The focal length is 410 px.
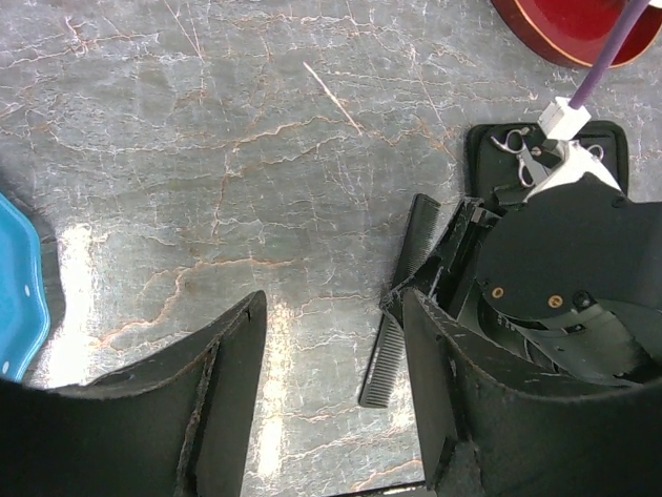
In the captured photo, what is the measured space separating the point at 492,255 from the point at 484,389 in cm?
9.2

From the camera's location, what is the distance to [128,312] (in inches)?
10.45

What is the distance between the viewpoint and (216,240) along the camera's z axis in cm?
28.7

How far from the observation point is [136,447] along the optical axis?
5.5 cm

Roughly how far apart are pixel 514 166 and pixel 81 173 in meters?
0.355

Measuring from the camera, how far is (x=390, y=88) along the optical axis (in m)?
0.340

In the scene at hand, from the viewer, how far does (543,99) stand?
0.414m

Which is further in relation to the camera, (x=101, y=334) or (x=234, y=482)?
(x=101, y=334)

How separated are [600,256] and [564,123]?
137mm

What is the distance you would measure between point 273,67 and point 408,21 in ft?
0.432

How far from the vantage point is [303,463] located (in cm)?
31.5

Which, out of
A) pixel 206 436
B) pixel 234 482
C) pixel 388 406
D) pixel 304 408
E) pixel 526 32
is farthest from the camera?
pixel 526 32

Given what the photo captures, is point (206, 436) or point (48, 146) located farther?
point (48, 146)

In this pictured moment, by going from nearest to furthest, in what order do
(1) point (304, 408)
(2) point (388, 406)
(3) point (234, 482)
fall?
(3) point (234, 482)
(1) point (304, 408)
(2) point (388, 406)

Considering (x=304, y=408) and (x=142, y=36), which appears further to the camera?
(x=304, y=408)

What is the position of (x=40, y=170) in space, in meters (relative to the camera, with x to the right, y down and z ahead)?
(-0.172, -0.046, 0.245)

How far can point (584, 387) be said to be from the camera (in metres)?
0.066

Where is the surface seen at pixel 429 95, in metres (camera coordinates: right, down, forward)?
(0.086, -0.134, 0.356)

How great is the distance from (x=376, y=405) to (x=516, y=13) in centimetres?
36.9

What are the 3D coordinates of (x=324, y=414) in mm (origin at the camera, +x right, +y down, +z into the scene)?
(-5, 130, 322)

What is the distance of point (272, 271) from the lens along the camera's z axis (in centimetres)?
30.3

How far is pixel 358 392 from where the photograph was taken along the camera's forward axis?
0.333 meters

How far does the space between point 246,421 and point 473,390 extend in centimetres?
7.0
